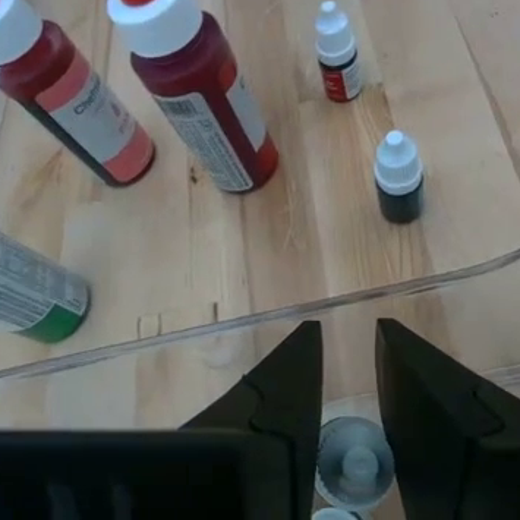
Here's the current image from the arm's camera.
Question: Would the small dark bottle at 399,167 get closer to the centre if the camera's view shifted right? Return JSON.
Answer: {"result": "yes"}

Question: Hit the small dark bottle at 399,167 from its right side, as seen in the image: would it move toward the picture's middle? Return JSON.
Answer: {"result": "yes"}

